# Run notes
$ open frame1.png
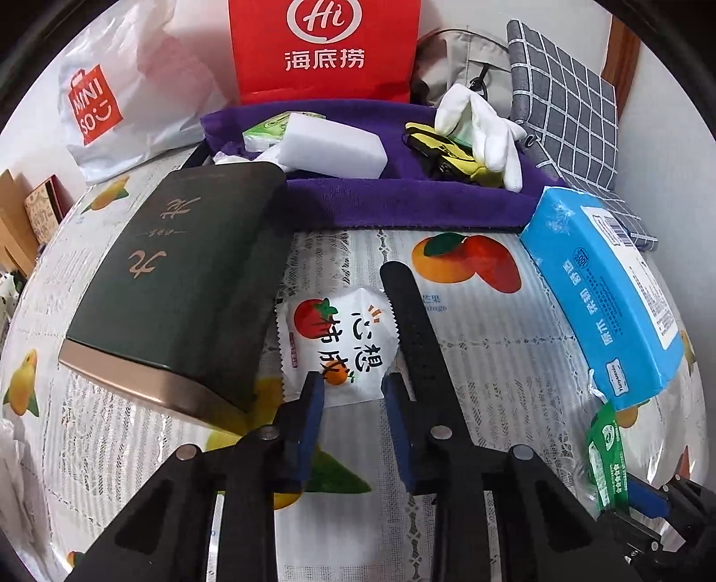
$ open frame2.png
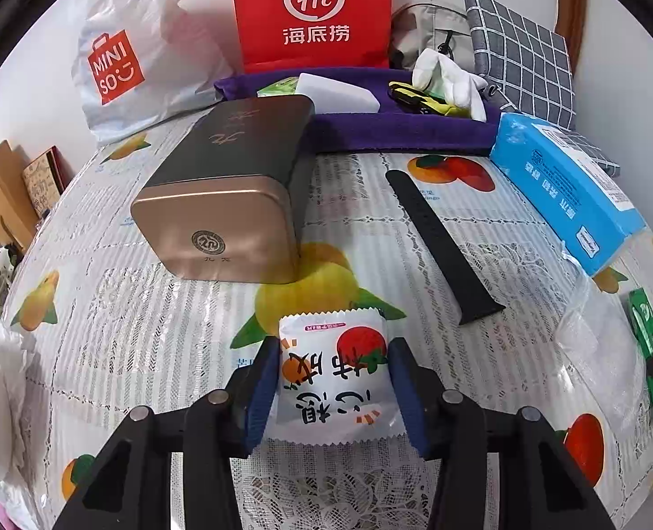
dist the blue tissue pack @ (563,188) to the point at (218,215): 23.8 centimeters
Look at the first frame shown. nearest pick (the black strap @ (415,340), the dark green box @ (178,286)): The dark green box
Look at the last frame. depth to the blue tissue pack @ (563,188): 15.0 centimeters
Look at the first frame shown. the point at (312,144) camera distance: 17.0 centimeters
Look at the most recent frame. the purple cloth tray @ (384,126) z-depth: 20.7 centimeters
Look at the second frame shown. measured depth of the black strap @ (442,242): 16.3 centimeters
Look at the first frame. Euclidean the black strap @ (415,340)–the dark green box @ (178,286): 11.4 centimeters
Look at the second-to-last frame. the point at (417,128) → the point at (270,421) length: 26.9 centimeters
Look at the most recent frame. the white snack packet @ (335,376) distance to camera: 10.1 centimeters
